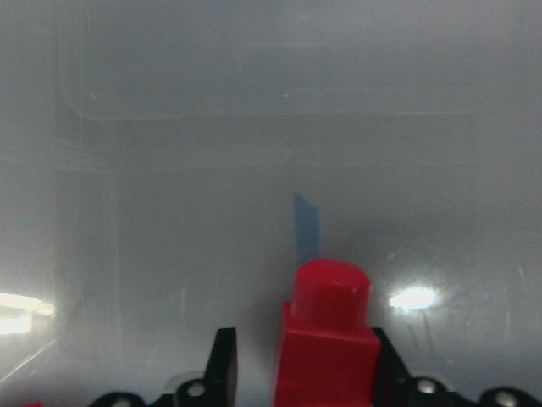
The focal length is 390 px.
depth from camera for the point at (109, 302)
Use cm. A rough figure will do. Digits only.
16
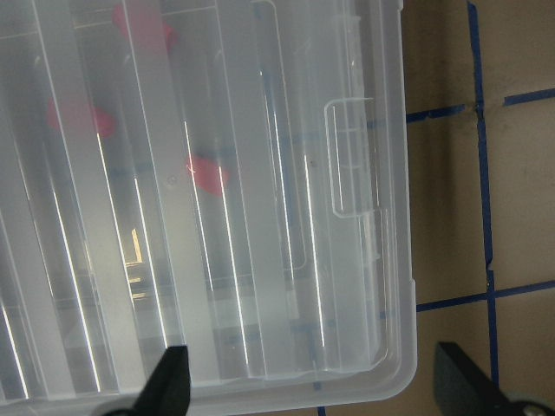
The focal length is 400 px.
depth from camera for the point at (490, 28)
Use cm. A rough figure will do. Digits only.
45
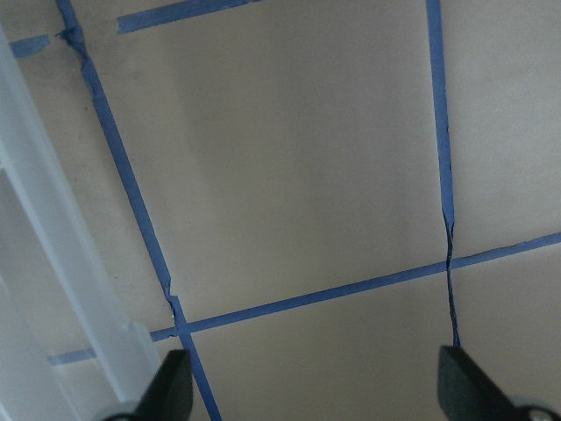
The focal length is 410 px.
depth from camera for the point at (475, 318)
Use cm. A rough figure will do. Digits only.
38
